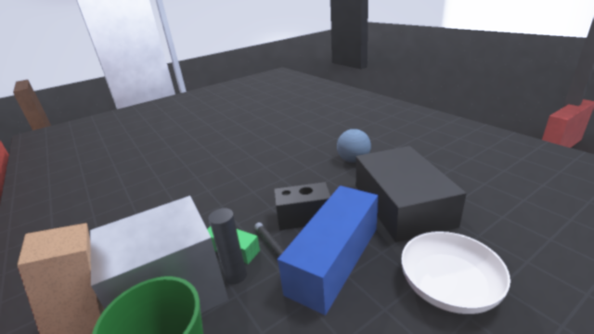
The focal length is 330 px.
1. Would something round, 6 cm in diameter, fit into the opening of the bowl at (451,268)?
Yes
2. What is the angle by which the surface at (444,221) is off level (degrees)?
Approximately 90 deg
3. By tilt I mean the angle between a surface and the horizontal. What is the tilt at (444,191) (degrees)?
Approximately 1 deg
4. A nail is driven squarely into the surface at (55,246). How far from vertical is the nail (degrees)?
Approximately 12 deg
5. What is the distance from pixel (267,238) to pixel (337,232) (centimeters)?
Approximately 10 cm
